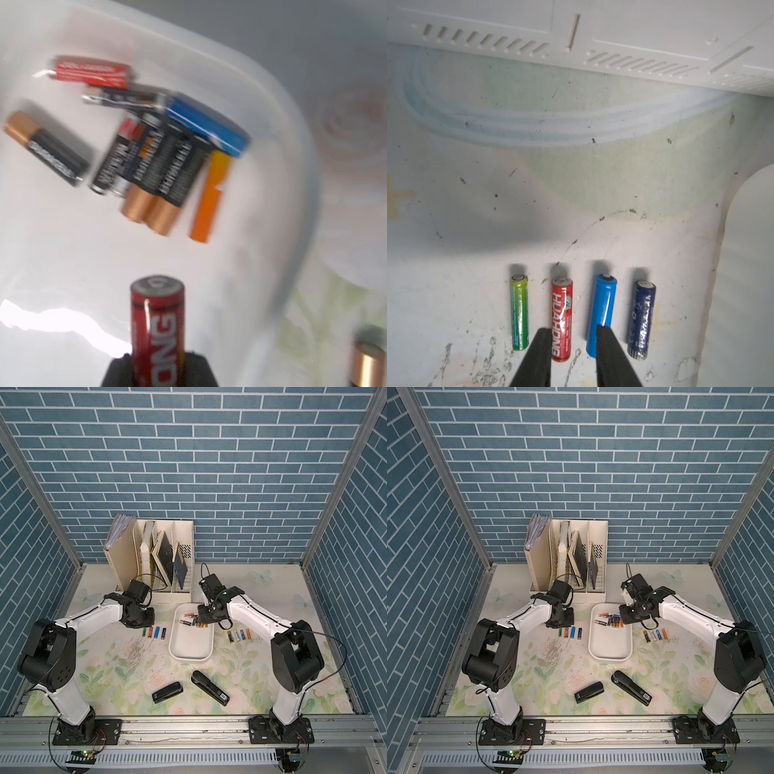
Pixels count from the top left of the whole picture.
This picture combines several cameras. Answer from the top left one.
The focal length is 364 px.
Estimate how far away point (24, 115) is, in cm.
19.6
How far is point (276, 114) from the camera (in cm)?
12.0
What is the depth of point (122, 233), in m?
0.195
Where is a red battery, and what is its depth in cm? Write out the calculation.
Location: (156, 321)
Endpoints: (133, 375), (182, 375)
Size in the image = 182 - 133 = 49 px
Real size ~ 1.1 cm
Distance from the camera = focal length * real size / size in the image = 364 * 1.1 / 49 = 8.2 cm
